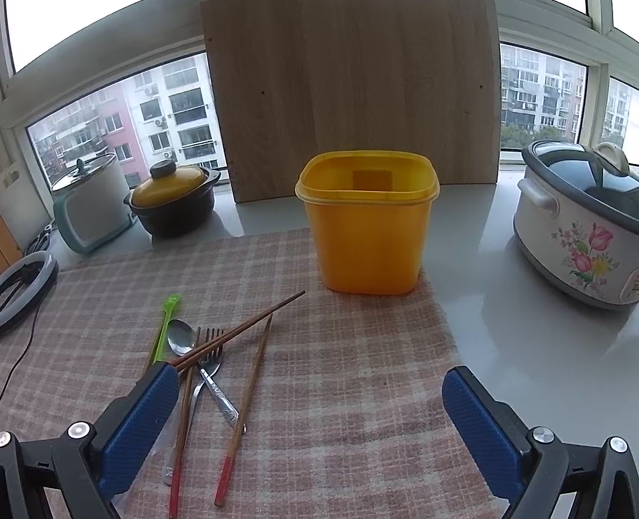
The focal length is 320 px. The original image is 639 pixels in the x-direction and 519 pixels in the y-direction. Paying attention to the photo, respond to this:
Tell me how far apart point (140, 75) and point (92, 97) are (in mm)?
142

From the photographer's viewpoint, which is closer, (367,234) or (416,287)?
(367,234)

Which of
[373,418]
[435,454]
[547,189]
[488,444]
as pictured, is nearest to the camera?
[488,444]

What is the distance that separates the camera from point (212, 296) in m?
0.404

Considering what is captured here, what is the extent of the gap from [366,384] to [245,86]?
506 mm

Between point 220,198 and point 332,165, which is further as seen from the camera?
point 220,198

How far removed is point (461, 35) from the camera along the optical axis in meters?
0.442

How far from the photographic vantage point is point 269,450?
0.794 feet

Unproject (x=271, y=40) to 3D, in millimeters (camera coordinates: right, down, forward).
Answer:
(-80, -380, 451)

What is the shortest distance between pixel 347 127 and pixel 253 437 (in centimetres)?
50.8

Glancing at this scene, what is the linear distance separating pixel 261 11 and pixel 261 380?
566 millimetres

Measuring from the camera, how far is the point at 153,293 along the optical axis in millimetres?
420

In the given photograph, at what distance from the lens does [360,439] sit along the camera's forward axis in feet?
0.799

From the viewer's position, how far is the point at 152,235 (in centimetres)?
53.7

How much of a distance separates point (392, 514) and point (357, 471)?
50 millimetres

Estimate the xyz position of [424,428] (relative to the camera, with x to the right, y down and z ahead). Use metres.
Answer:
(0.094, 0.148, 0.242)

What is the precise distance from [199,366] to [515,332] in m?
0.358

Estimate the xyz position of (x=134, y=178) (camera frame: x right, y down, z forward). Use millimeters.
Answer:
(-467, -210, 694)

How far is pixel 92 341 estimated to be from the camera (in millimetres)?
351

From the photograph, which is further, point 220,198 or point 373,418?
point 220,198

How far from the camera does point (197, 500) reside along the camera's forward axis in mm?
202

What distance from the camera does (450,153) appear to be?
0.569 m

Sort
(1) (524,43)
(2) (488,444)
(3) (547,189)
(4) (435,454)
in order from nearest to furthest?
(2) (488,444), (4) (435,454), (3) (547,189), (1) (524,43)
